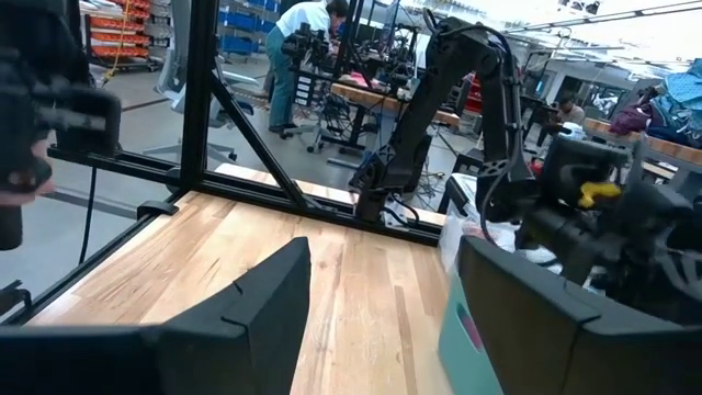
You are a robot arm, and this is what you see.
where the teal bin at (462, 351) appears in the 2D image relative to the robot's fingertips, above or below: Below
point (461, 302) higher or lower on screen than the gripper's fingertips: Lower
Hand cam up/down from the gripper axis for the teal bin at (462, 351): Down
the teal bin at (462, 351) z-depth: 0.39 m
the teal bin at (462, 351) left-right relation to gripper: Right
